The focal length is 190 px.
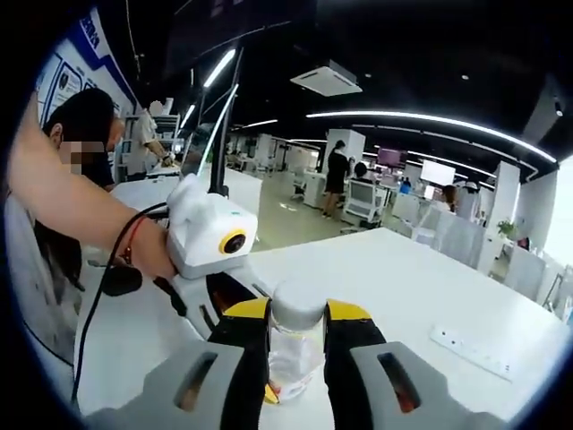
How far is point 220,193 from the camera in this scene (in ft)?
1.589

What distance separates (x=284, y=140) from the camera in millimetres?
5078

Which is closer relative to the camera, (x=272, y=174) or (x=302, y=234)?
(x=302, y=234)

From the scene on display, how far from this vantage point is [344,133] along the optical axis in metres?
4.909

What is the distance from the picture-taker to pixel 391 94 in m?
2.639

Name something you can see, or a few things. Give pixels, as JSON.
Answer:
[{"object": "blue-and-white wall poster", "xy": [76, 54]}]

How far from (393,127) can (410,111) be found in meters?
1.570

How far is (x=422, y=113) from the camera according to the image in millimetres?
2851

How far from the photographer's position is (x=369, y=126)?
483.0 cm

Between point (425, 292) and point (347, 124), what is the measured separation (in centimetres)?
577.6

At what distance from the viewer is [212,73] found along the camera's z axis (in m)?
2.460

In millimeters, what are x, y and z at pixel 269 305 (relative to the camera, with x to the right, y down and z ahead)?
(-15, 52, 104)

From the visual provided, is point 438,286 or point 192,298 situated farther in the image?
point 438,286

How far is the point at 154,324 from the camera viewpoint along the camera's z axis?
196 millimetres

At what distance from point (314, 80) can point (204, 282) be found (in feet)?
11.280

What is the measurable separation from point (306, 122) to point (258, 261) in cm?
552.8

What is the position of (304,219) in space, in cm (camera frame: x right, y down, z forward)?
(16.7, 0.9, 337.2)

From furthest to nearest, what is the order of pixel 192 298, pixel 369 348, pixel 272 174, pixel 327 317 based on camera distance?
1. pixel 272 174
2. pixel 192 298
3. pixel 327 317
4. pixel 369 348
